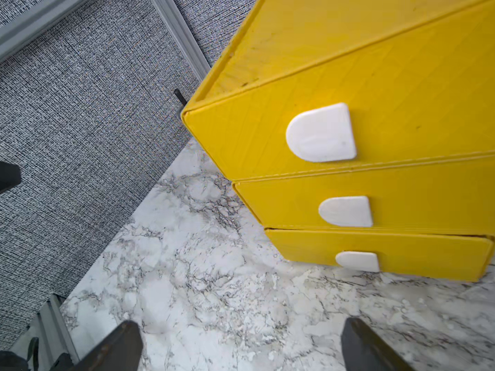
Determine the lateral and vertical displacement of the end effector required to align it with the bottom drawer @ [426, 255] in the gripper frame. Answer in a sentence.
Move the gripper 15.5 cm to the right and 3.7 cm down.
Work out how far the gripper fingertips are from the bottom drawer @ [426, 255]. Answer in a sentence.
The separation between the fingertips and the bottom drawer @ [426, 255] measures 18.6 cm.
